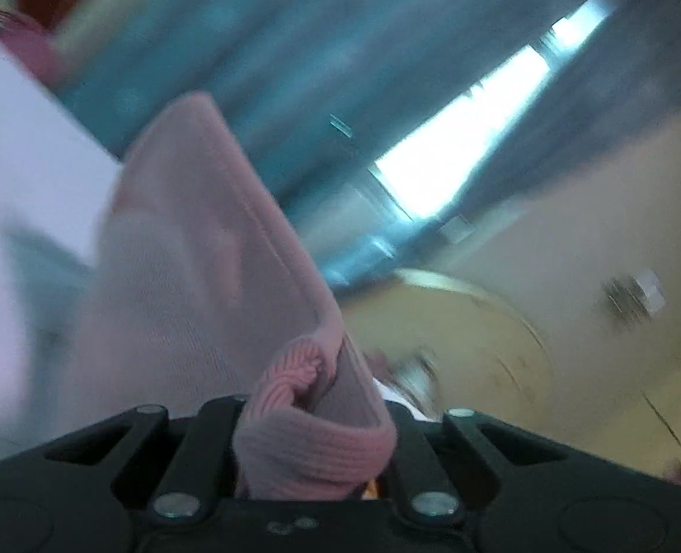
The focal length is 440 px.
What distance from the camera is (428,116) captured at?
123.8 cm

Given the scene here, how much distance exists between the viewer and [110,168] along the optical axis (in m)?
0.411

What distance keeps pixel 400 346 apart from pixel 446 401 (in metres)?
0.432

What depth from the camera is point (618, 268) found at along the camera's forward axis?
1.831 metres

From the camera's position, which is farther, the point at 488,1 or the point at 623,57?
the point at 623,57

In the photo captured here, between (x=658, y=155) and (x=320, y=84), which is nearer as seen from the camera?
(x=320, y=84)

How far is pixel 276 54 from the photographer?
1109 millimetres

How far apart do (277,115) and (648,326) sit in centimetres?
227.7

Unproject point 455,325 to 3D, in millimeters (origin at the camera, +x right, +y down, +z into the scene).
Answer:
(468, 195, 1727)

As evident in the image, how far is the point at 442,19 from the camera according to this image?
1.125 meters

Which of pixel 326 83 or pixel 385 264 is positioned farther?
pixel 385 264

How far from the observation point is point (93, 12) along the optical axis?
95.6cm

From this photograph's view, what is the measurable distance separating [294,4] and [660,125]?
1.646 m

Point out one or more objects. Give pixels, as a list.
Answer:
- bright window (482, 131)

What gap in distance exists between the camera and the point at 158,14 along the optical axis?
0.980 metres

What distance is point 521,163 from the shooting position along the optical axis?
4.626 ft

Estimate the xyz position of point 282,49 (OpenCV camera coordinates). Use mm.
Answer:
(-152, -637, 1106)

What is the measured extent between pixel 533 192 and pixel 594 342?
1.070m
